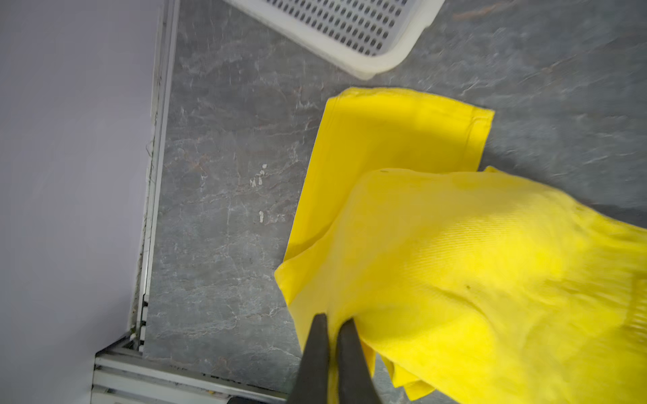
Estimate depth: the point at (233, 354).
334 millimetres
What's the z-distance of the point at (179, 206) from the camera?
346 millimetres
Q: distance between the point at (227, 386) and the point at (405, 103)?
453 millimetres
